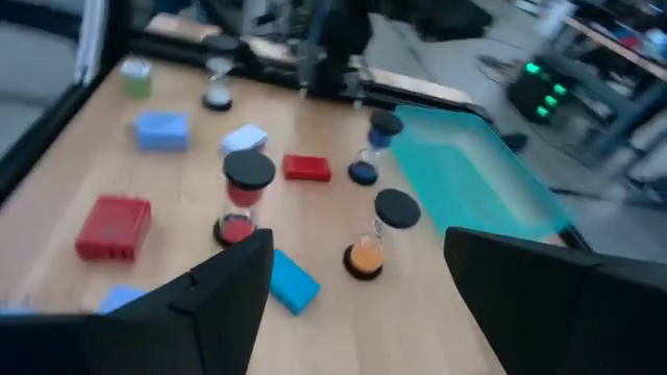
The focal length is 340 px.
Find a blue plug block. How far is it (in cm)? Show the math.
Pixel: (295, 286)
Edge pixels: (274, 296), (299, 267)
Size in pixels = √((299 − 274)² + (296 − 267)²) = 38 px
Real size ≈ 3.7 cm
Depth = focal length × real size / size in pixels = 340 × 3.7 / 38 = 33.1 cm
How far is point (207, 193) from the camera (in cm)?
39.6
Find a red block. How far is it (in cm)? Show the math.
Pixel: (115, 229)
Edge pixels: (112, 258), (113, 196)
Size in pixels = √((113 − 112)² + (258 − 196)²) = 62 px
Real size ≈ 5.9 cm
Depth = focal length × real size / size in pixels = 340 × 5.9 / 62 = 32.4 cm
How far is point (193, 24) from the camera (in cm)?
68.1
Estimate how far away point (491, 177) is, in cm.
59.0
